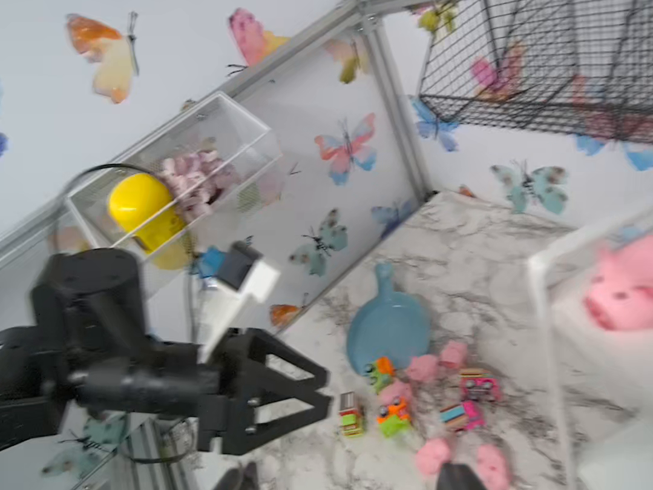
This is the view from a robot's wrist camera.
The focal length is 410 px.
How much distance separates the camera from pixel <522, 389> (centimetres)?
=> 51.4 cm
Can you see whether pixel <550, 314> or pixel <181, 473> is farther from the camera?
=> pixel <181, 473>
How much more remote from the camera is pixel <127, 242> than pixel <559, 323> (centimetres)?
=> 32.4 cm
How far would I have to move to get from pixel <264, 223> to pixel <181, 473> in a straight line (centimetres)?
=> 43.3 cm
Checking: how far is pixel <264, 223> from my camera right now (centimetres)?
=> 80.4 cm
